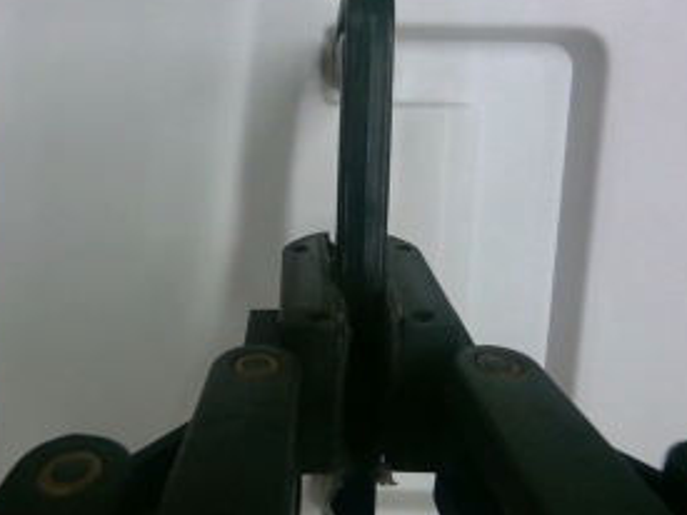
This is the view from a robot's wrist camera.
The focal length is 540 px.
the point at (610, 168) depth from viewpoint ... 7.2 inches
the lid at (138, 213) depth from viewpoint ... 6.5 inches
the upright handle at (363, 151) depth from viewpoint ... 3.3 inches
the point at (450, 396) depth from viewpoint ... 3.0 inches
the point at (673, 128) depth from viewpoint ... 7.1 inches
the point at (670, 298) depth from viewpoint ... 7.5 inches
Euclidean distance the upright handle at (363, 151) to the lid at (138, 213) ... 4.1 inches
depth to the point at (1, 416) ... 6.5 inches
